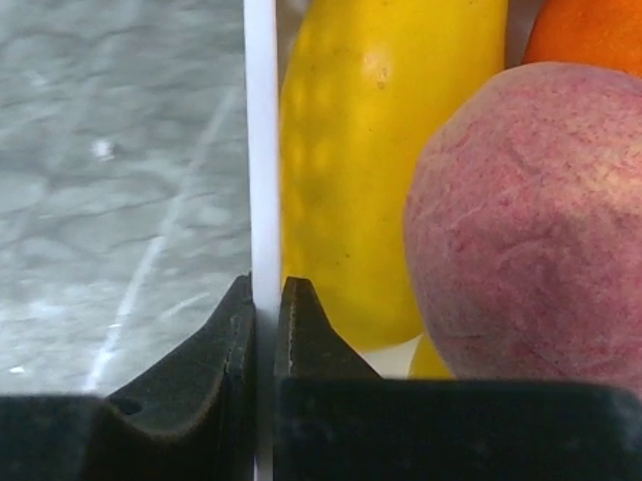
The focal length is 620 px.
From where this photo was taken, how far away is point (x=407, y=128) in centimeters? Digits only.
15.0
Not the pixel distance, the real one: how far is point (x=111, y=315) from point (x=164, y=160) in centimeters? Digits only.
5.5
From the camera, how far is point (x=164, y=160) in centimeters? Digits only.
19.7
